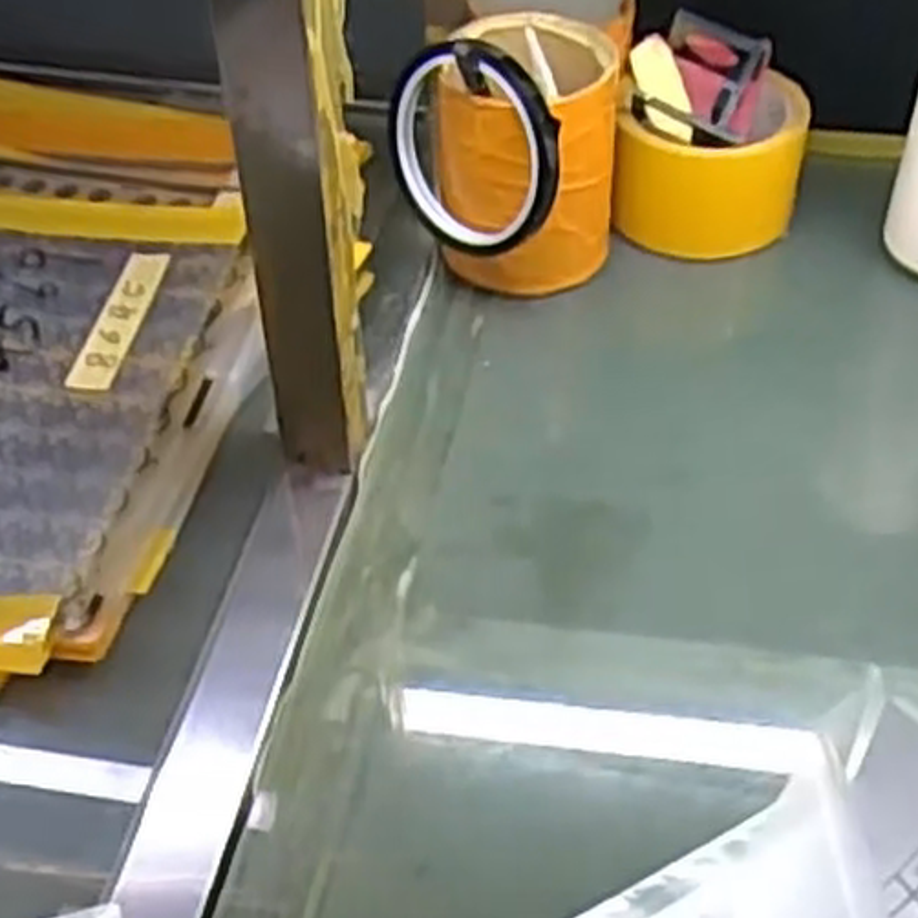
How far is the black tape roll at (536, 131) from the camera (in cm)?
57.6
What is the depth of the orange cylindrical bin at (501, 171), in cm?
61.4
